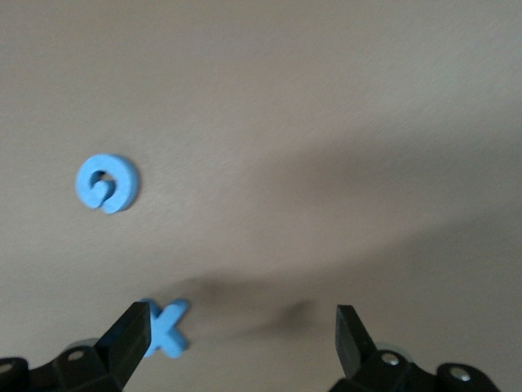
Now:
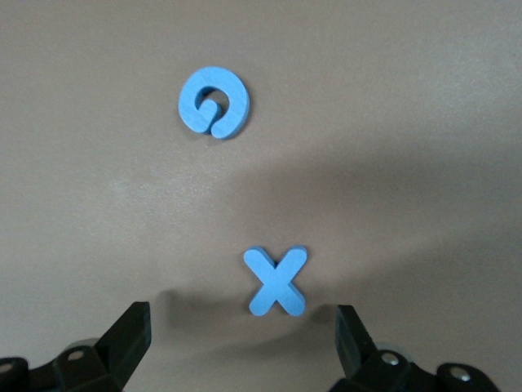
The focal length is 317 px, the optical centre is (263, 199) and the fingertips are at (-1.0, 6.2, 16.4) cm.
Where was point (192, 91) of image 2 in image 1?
[85, 175]
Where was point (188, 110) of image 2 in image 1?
[83, 190]
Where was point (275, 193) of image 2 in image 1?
[160, 256]
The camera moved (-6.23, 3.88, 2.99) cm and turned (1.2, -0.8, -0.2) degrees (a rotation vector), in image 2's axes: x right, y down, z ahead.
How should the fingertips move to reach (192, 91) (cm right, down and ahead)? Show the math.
In image 1: (85, 175)
Lens distortion: small
Corrected for the turn = (85, 175) rotated by (-1.2, 0.8, 0.2) degrees = (91, 181)
Shift in x = 91 - 192 = -101 px
Pixels from centre = 91 - 263 = -172 px
Depth = (focal length * move right - pixels from centre * move ahead) / shift = (317 * (-6.23) - (-172) * 2.99) / (-101) = (-1974.91 - (-514.28)) / (-101) = -1460.63 / (-101) = 14.5 cm
Right of the camera = (x - centre x) * depth / focal length = (192 - 263) * 14.5 / 317 = -3.2 cm
Down from the camera = (y - centre y) * depth / focal length = (91 - 199) * 14.5 / 317 = -4.9 cm
From the fingertips = (right, down, depth) - fingertips = (-3.2, -4.9, 14.5) - (-1.0, 6.2, 16.4) = (-2.2, -11.1, -1.9) cm
Between the fingers? no
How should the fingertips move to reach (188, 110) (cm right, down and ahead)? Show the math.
In image 1: (83, 190)
Lens distortion: small
Corrected for the turn = (83, 190) rotated by (-1.2, 0.8, 0.2) degrees = (89, 196)
Shift in x = 89 - 188 = -99 px
Pixels from centre = 89 - 263 = -174 px
Depth = (focal length * move right - pixels from centre * move ahead) / shift = (317 * (-6.23) - (-174) * 2.99) / (-99) = (-1974.91 - (-520.26)) / (-99) = -1454.65 / (-99) = 14.7 cm
Right of the camera = (x - centre x) * depth / focal length = (188 - 263) * 14.7 / 317 = -3.5 cm
Down from the camera = (y - centre y) * depth / focal length = (110 - 199) * 14.7 / 317 = -4.1 cm
From the fingertips = (right, down, depth) - fingertips = (-3.5, -4.1, 14.7) - (-1.0, 6.2, 16.4) = (-2.5, -10.3, -1.7) cm
Between the fingers? no
